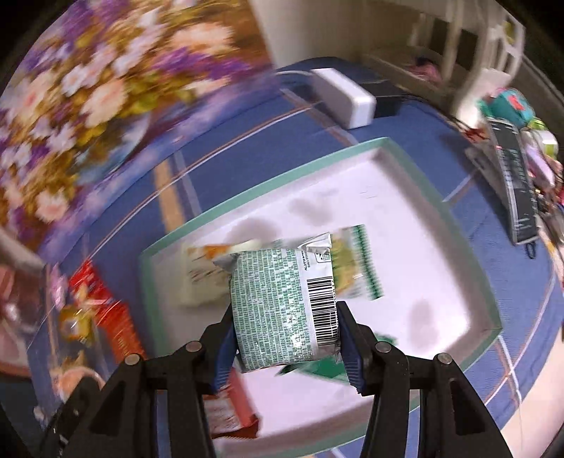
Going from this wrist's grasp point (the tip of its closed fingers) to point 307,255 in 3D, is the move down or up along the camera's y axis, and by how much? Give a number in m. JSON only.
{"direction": "up", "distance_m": 0.033}

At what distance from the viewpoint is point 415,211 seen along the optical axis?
19.9cm

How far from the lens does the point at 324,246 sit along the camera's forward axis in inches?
4.34

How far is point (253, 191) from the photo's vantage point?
0.701ft

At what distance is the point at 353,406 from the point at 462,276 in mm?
164

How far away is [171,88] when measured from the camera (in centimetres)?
20.4

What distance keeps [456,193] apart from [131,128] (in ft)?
1.459

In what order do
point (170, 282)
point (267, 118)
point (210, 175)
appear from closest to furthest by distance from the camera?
point (170, 282) → point (210, 175) → point (267, 118)

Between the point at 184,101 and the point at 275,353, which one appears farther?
the point at 184,101

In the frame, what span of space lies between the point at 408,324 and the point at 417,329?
0.038 ft

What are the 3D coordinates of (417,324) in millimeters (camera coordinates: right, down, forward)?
(122, 71, 164)

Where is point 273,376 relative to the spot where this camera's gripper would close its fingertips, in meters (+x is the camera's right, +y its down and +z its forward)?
(-0.012, 0.077, 0.039)

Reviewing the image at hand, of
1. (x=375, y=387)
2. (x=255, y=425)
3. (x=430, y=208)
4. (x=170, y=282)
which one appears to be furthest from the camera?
(x=170, y=282)

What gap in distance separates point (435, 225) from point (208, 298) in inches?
9.24

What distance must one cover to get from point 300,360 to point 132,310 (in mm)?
229

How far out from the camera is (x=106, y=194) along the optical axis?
260mm

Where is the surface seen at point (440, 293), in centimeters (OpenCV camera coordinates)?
(15.1, 4.4, 16.9)

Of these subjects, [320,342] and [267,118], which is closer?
[320,342]

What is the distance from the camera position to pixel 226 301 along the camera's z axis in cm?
18.0

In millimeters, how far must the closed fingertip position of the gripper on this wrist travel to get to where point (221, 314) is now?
93

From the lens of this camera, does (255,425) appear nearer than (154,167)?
Yes

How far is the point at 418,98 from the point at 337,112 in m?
0.200

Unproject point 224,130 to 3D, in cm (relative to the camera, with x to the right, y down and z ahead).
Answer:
(-9.3, -18.0, 28.7)

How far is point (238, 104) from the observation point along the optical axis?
0.892ft

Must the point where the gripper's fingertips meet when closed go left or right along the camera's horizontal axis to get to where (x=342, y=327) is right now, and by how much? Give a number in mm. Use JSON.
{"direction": "right", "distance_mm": 25}

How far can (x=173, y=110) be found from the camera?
231 millimetres

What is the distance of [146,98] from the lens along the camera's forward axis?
195mm
